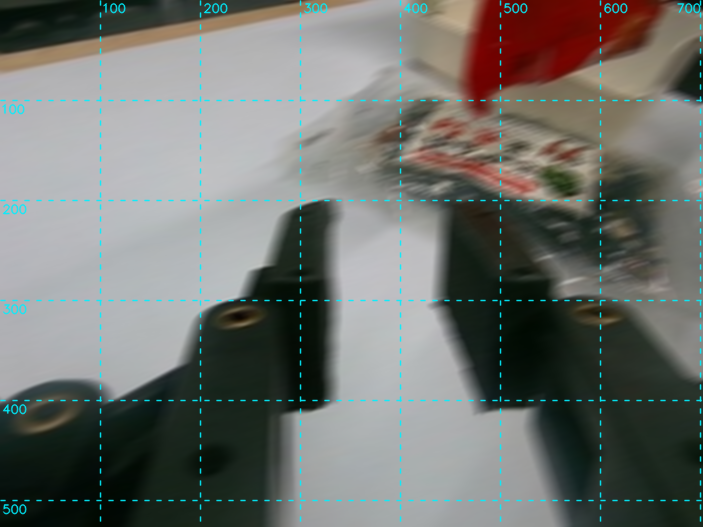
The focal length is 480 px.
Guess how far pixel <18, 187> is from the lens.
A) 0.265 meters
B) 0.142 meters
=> A
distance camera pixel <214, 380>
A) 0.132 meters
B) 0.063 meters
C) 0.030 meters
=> B
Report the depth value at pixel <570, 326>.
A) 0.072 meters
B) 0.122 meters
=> A
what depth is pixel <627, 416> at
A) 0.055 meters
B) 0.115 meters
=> A
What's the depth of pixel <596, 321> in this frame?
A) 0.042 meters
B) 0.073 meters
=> B
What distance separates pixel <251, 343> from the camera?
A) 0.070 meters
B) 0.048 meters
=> A
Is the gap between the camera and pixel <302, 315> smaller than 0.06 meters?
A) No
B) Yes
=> A
